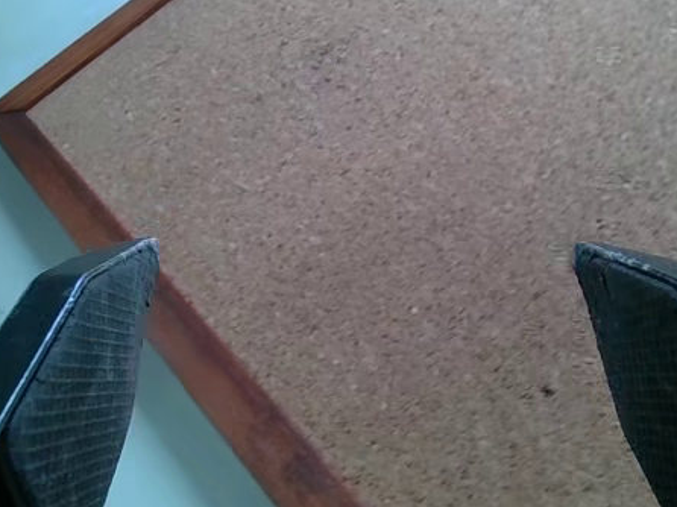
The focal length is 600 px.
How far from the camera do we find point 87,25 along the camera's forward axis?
0.992 feet

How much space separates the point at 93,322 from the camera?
78 mm

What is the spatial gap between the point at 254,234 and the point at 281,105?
59 mm

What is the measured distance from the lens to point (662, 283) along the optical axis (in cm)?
7.9

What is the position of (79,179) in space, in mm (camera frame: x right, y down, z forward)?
(-108, -31, 244)

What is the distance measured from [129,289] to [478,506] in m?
0.105

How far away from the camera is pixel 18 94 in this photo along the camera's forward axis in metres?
0.275

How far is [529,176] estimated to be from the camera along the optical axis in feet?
0.640

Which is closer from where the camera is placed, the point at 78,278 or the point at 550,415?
the point at 78,278

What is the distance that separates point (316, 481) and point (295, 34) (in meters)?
0.182

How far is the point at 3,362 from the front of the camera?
6.5 centimetres

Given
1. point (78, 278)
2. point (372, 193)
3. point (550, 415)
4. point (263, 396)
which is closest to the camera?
point (78, 278)

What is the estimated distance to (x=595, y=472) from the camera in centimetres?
14.8

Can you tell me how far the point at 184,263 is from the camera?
21.1 cm

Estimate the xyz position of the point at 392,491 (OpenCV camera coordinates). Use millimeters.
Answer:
(14, 61, 158)

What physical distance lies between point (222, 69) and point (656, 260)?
21.1 cm

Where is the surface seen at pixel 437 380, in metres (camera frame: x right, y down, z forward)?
(0.028, 0.035, 0.169)

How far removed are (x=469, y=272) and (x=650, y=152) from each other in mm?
71

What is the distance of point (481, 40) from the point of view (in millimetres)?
228

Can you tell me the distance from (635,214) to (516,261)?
0.129 ft

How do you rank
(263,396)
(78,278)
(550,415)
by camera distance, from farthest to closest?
(263,396), (550,415), (78,278)

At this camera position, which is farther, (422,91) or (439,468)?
(422,91)
